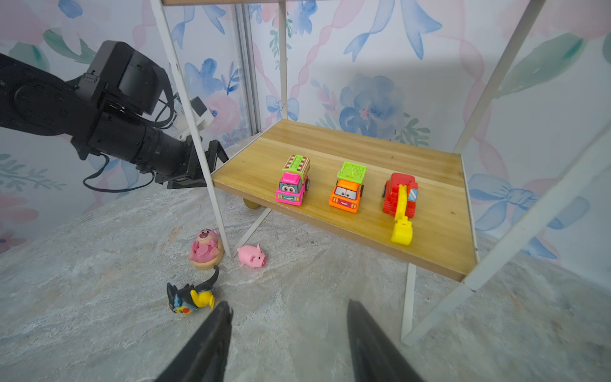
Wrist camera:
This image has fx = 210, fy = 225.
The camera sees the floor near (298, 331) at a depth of 0.290m.
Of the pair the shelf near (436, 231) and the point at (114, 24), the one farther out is the point at (114, 24).
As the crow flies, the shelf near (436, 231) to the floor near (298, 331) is 0.210m.
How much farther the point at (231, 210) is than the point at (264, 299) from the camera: 0.142m.
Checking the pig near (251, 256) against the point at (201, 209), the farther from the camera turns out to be the point at (201, 209).
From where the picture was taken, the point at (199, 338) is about 0.066m away.
